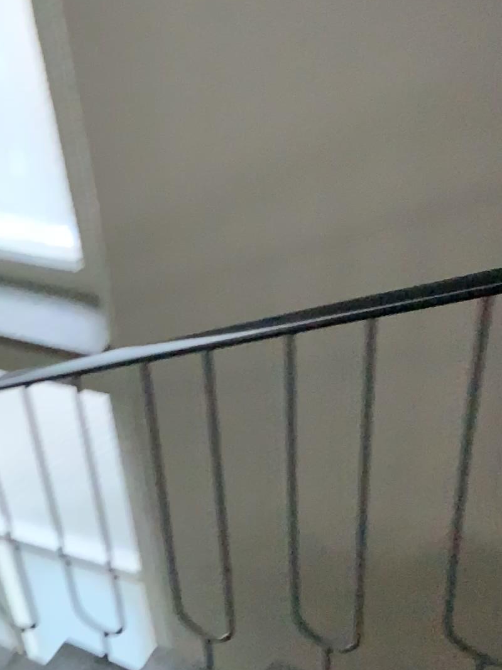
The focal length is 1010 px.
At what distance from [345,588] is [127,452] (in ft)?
2.10

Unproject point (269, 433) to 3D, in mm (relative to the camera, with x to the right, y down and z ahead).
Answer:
(42, 222, 2285)

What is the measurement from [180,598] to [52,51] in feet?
4.84

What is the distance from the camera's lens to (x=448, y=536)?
7.45ft

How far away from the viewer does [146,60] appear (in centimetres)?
179

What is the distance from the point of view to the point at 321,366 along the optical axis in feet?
6.90

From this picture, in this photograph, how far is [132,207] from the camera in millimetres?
2005

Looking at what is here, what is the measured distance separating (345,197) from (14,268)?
3.58 feet

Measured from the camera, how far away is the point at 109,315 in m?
2.25

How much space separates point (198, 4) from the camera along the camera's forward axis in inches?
66.1

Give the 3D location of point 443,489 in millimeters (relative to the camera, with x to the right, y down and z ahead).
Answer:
(419, 336, 2194)

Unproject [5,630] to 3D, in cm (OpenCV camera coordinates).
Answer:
(-71, 86, 293)

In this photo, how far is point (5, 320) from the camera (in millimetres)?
2538

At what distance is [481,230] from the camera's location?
1.75 meters

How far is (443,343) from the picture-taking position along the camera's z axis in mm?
1942
